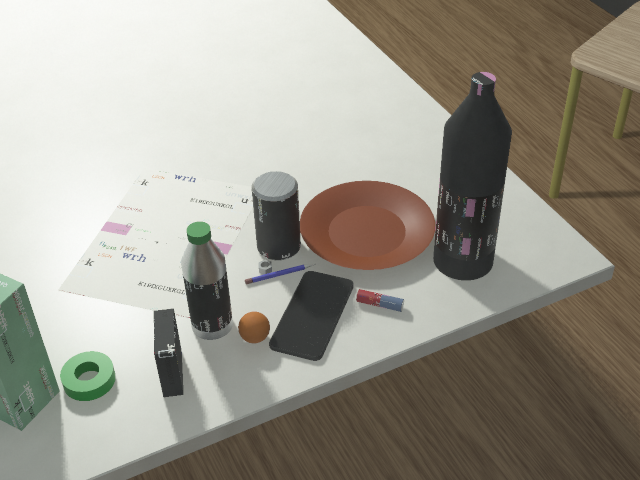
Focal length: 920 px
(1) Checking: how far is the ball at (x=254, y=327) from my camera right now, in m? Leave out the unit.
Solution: 1.22
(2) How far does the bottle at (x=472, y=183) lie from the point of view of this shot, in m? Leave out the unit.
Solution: 1.21
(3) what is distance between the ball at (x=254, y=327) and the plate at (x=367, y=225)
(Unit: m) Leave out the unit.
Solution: 0.29
